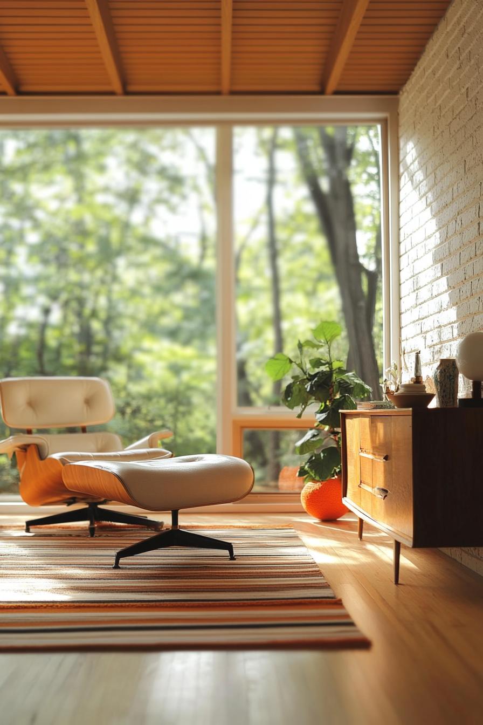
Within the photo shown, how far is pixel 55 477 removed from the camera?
11.3 feet

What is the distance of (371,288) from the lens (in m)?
4.71

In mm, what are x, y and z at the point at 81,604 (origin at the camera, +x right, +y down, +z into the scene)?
(-507, 768, 2314)

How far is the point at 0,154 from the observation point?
272 inches

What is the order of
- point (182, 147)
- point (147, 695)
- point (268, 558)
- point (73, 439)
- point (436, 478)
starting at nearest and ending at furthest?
point (147, 695)
point (436, 478)
point (268, 558)
point (73, 439)
point (182, 147)

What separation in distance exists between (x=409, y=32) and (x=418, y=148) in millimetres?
596

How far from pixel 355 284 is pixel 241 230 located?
153 cm

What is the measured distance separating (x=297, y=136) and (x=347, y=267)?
1.18 metres

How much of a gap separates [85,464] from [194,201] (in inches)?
187

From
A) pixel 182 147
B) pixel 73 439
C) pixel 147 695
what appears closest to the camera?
pixel 147 695

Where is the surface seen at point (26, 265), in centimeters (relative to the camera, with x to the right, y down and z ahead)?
(-205, -93, 695)

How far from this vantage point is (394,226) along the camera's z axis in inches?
177

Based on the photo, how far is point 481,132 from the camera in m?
2.96

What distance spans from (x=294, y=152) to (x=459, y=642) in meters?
4.19

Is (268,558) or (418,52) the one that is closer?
(268,558)

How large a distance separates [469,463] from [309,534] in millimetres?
1490

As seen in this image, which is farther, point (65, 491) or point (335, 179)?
point (335, 179)

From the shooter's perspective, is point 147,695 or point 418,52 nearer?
point 147,695

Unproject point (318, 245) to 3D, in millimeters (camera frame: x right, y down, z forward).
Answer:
(616, -929, 5809)

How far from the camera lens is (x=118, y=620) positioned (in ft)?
7.07

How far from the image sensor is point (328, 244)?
5.45 metres

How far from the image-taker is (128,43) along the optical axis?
4.03 metres

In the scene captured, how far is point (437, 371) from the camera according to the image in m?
2.86
